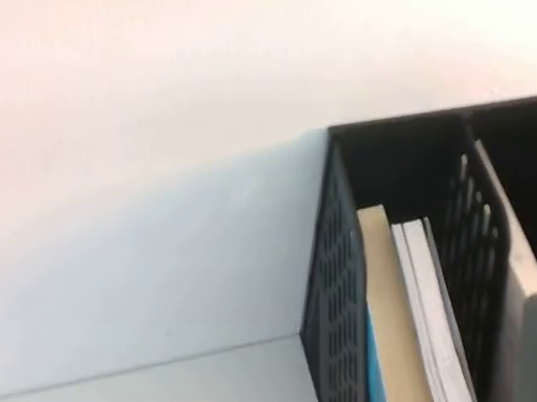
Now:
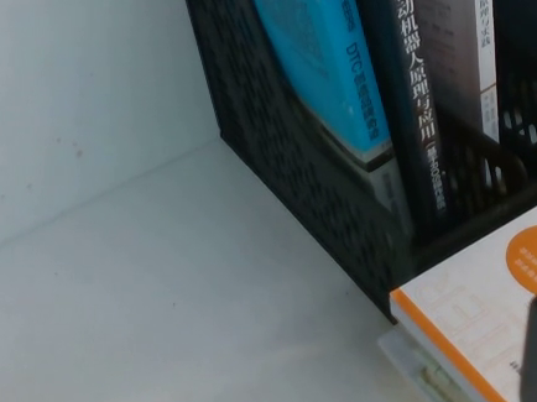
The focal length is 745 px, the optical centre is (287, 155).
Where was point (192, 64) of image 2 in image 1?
[296, 290]
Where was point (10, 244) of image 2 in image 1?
[84, 381]
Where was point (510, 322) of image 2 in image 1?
out of view
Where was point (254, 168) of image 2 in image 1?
[316, 394]
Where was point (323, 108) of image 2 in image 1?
out of view
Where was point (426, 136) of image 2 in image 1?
out of view
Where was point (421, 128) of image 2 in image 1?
out of view
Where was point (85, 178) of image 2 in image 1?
[167, 348]
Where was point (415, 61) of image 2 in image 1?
out of view
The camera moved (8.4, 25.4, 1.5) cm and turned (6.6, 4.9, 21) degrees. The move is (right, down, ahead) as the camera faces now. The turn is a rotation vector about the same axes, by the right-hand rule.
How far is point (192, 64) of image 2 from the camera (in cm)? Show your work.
In image 1: (296, 290)
Lens distortion: small
Corrected for the turn = (296, 290) rotated by (-6.6, -4.9, -21) degrees = (298, 378)
Shift in y = 378 - 64 = 314 px
Pixels from centre = 378 - 155 = 223 px
Depth = (focal length * move down - pixels from centre * move ahead) / shift = (745 * 25.4 - 223 * 1.5) / 314 = (18923 - 334.5) / 314 = 18588.5 / 314 = 59.2 cm
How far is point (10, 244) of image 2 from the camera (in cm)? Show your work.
In image 1: (84, 381)
Lens distortion: small
Corrected for the turn = (84, 381) rotated by (-6.6, -4.9, -21) degrees = (122, 559)
Shift in y = 559 - 244 = 315 px
Pixels from centre = 559 - 155 = 404 px
Depth = (focal length * move down - pixels from centre * move ahead) / shift = (745 * 25.4 - 404 * 1.5) / 315 = (18923 - 606) / 315 = 18317 / 315 = 58.1 cm
